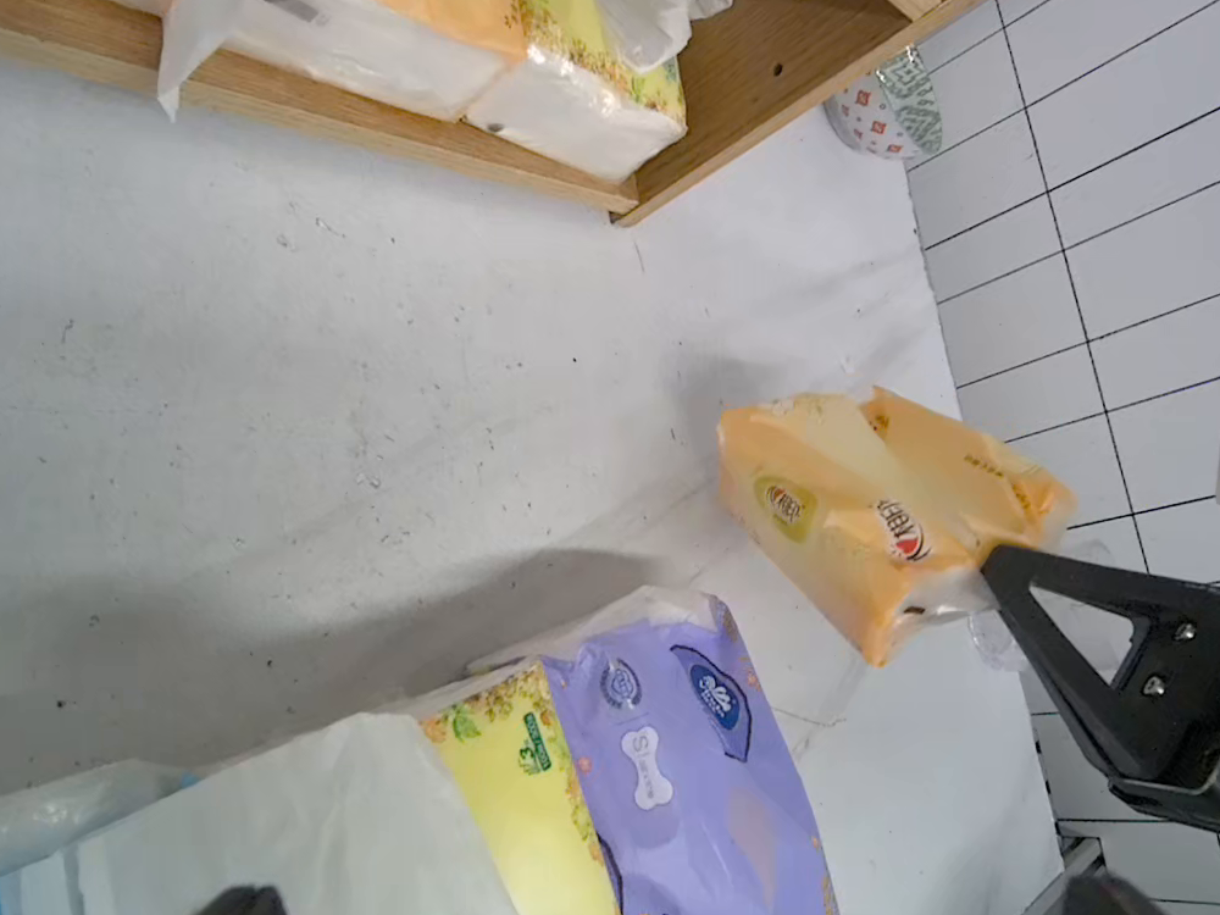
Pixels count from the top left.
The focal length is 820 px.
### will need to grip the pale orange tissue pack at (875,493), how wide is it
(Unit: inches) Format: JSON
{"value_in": 4.0}

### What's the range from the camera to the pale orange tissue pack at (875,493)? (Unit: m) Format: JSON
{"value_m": 0.304}

